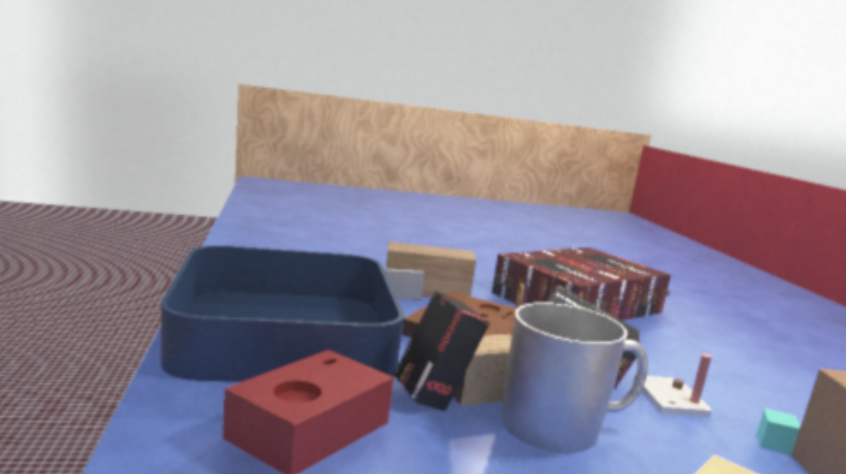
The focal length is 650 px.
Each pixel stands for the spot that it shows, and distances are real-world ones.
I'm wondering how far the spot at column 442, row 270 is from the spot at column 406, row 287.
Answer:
approximately 6.0 cm
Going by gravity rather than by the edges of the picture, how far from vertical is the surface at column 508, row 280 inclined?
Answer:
approximately 0°
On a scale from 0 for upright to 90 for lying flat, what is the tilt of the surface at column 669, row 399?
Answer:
approximately 88°
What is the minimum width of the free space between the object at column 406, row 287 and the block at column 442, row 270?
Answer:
approximately 1.1 cm
